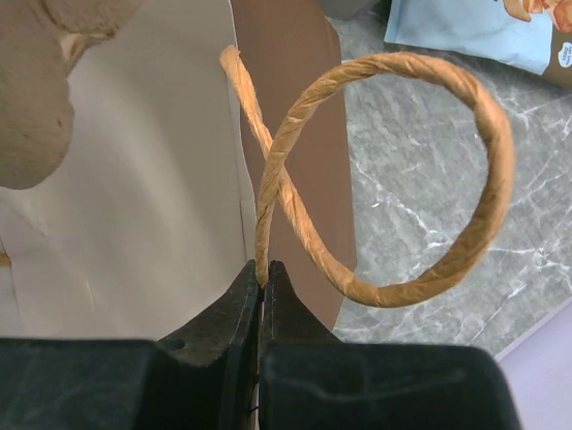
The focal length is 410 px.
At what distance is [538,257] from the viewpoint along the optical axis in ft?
1.733

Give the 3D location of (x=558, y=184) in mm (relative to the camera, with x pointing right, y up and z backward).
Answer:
(352, 39, -527)

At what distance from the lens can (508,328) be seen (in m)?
0.524

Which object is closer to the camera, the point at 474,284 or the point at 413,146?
the point at 413,146

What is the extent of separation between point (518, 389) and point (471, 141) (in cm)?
32.3

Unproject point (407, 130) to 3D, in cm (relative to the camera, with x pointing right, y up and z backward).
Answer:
(13.5, 9.5, -45.6)

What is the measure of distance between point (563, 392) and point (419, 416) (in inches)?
23.47

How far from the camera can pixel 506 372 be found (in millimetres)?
532

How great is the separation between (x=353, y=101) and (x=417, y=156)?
0.099m

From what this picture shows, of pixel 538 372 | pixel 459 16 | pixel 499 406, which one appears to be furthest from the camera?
pixel 538 372

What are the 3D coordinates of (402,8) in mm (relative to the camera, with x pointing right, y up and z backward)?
(119, 211, -417)

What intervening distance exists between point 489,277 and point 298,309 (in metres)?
0.484

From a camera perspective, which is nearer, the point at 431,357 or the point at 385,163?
the point at 431,357

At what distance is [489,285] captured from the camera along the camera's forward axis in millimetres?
509

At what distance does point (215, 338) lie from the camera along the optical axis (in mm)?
80

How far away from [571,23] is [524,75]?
0.215 feet

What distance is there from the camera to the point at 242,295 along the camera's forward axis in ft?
0.351

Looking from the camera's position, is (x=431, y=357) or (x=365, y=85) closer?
(x=431, y=357)

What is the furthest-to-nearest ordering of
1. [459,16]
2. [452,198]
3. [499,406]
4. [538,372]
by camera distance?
1. [538,372]
2. [452,198]
3. [459,16]
4. [499,406]

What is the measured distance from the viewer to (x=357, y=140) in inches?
17.32

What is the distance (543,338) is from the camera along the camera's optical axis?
54.6cm

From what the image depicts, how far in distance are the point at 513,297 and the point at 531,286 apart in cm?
3.1

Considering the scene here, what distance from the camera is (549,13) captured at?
0.450 m
